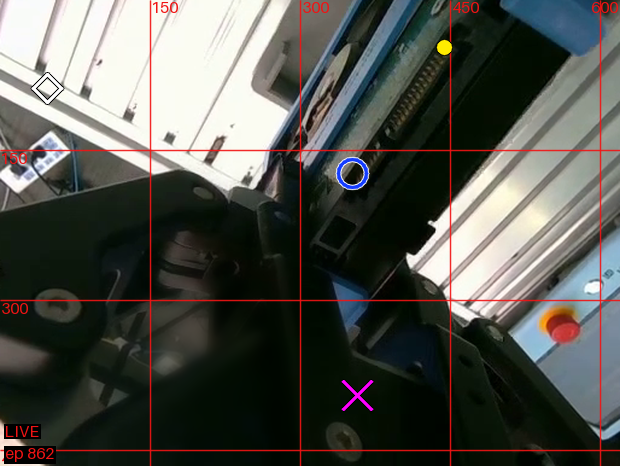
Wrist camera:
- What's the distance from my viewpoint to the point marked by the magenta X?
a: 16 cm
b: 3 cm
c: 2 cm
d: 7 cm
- d
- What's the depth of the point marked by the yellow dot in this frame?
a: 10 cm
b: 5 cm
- a
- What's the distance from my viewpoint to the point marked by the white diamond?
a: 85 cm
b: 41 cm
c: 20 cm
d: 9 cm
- b
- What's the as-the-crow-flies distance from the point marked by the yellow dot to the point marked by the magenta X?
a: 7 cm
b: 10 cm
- a
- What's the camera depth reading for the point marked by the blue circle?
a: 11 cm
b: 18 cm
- a
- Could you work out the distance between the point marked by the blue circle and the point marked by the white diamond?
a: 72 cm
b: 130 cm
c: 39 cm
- c
